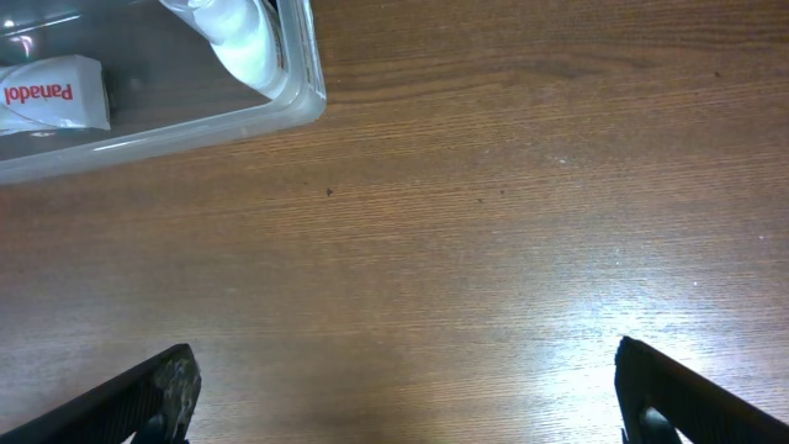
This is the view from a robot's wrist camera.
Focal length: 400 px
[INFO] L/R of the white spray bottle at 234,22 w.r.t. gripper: Left.
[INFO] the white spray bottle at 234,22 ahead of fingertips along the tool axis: 14.0 cm.
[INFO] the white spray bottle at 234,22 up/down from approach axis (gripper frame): 7.8 cm up.
